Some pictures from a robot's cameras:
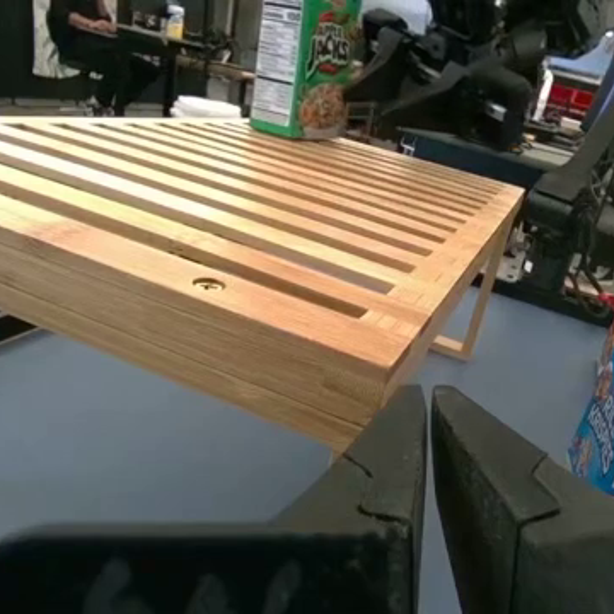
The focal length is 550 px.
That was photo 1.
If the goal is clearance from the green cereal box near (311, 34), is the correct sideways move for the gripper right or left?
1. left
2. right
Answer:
2. right
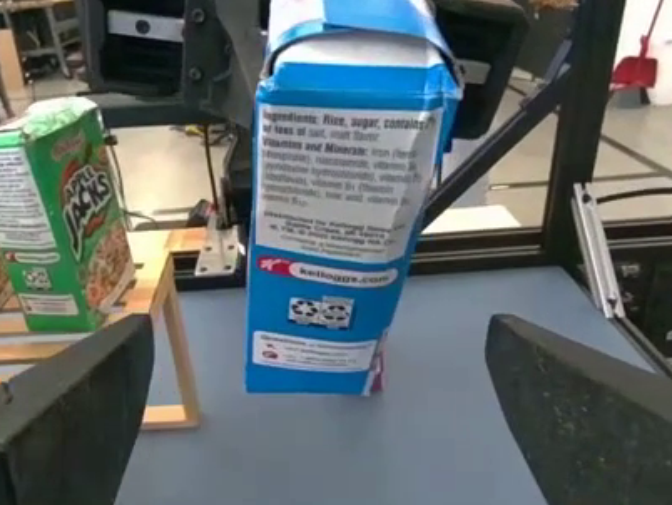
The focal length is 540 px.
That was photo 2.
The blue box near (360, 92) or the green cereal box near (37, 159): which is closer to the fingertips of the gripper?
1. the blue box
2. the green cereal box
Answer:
1. the blue box
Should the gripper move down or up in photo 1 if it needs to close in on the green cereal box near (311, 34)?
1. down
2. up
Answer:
2. up
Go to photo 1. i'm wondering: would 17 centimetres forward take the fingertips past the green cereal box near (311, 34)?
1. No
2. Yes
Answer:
1. No
